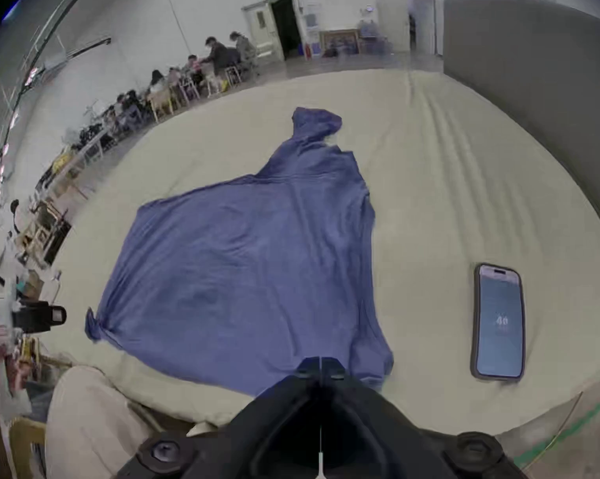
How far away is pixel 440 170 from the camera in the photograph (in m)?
0.361

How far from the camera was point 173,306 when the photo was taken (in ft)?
1.019

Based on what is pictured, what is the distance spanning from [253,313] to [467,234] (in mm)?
327

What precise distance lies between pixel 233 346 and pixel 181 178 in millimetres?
515

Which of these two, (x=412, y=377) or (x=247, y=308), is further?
(x=247, y=308)

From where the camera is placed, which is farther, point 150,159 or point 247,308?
point 150,159

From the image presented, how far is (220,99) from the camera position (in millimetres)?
1171

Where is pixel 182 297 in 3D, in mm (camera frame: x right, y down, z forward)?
(-188, 88, 317)

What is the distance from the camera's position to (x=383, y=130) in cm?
48.8

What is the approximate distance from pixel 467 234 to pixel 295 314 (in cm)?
27.3

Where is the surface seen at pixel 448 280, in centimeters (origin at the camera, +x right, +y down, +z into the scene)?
(18.9, 4.8, 23.9)

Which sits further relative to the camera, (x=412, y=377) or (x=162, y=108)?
(x=162, y=108)

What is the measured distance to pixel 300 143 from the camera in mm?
478

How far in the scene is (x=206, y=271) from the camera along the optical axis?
0.335 m

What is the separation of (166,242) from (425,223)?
477 millimetres

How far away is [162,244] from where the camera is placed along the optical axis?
41.1cm

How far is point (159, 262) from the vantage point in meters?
0.379

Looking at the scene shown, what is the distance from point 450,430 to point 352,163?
443mm

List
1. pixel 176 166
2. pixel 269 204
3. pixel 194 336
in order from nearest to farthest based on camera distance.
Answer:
pixel 194 336
pixel 269 204
pixel 176 166

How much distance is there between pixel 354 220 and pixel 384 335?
169mm

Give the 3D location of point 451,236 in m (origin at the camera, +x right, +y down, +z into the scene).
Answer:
(0.218, -0.008, 0.274)

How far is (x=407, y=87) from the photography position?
71.1cm

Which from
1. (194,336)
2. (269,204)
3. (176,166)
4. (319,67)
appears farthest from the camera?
(319,67)
